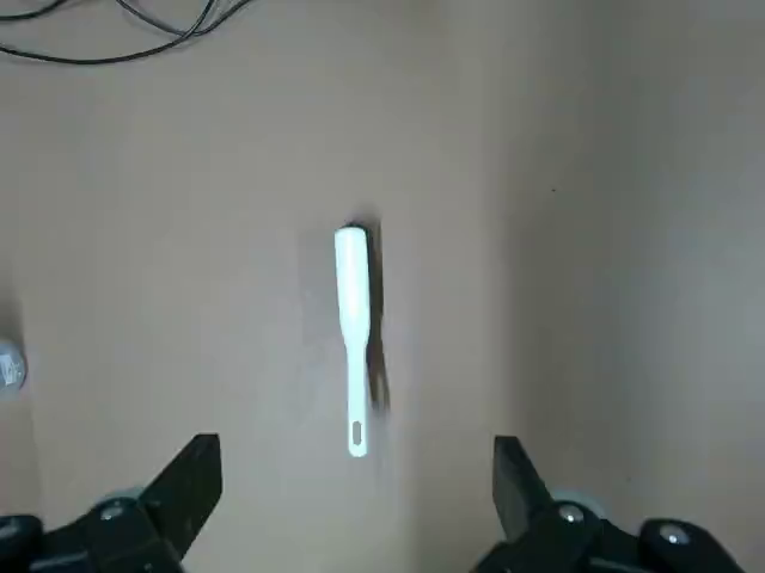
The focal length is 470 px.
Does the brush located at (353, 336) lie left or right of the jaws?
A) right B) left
B) left

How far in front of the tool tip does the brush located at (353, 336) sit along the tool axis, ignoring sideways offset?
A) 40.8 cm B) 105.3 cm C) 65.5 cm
A) 40.8 cm

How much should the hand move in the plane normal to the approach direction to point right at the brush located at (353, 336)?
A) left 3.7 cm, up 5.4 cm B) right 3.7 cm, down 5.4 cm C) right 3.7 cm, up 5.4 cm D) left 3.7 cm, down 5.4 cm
D) left 3.7 cm, down 5.4 cm

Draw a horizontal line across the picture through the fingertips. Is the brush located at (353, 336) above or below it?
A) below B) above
B) above

